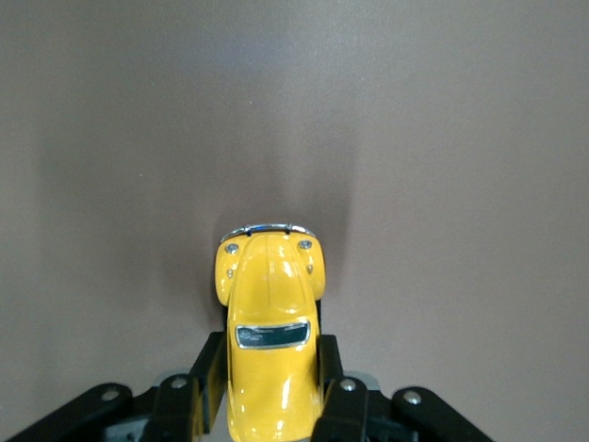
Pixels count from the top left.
Comparing the surface at <575, 429> with the surface at <522, 40>, the nearer to the camera is the surface at <522, 40>.
distance from the surface at <15, 172> to the surface at <522, 40> is roughly 9.1 in
The surface at <176, 182> sits 6.2 in from the camera.
The distance of the surface at <575, 429> from the surface at <277, 310> is about 7.2 in.
The surface at <15, 172> lies at roughly 6.0 in from the camera.
Relative to the surface at <277, 310>, the surface at <392, 358> is further back by 1.3 in.
Seen from the camera, the surface at <437, 8> lies at a depth of 6.3 in.
The surface at <437, 8> and the surface at <392, 358> are 6.5 in apart.
